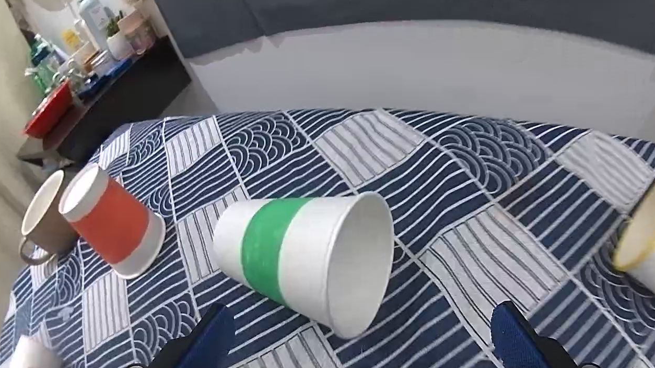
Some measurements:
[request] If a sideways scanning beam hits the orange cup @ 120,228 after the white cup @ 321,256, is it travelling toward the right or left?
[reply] Left
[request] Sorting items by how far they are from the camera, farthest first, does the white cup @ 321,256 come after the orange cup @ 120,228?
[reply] Yes
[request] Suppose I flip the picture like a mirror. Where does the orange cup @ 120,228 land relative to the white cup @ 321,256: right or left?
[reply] Right
